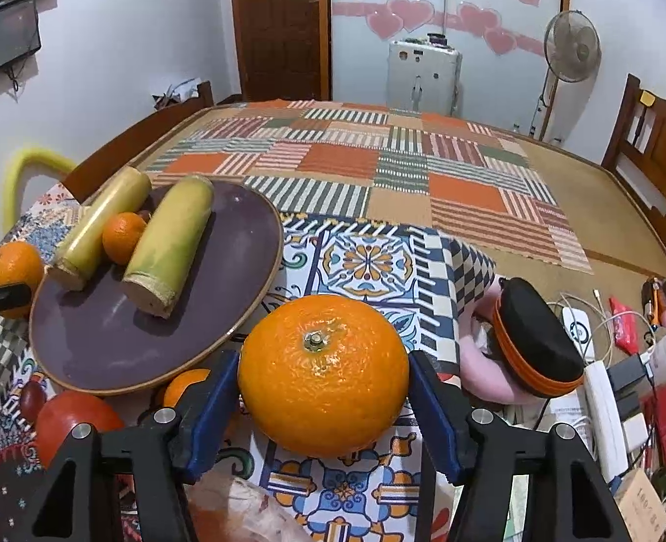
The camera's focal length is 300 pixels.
1. Would the small tangerine @ (124,236) be farther from the viewpoint than pixel (489,212)? Write 1 for yes and 0 for no.
0
2. Estimate the camera's range to pixel (253,72). Reply in plain English.
2250 mm, roughly.
3. At which pixel can you see a dark purple plate, and how far away, in millimetres?
(133,339), 141 mm
4. How far does the camera sit from pixel (266,351)? Reply in plain English.
About 96 mm.
5. Check whether the camera can see a black case. Write 1 for yes and 0 for no.
1
